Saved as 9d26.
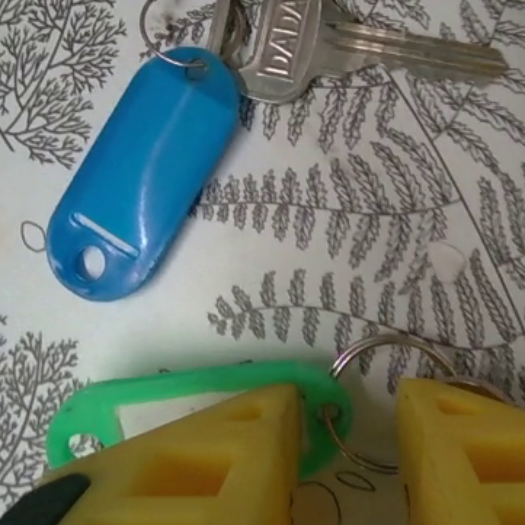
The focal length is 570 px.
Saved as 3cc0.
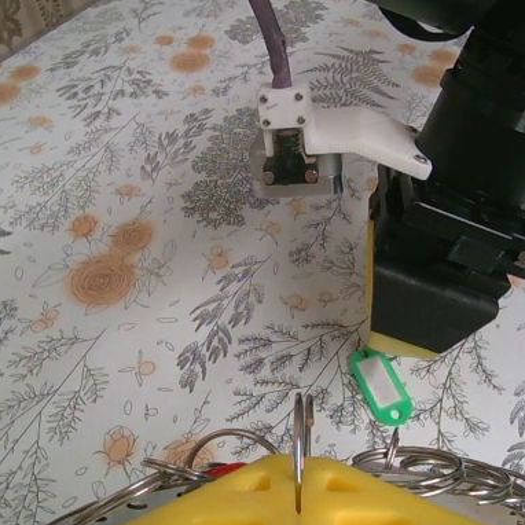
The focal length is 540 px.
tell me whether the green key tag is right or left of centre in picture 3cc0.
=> Right.
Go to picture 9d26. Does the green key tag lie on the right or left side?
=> Left.
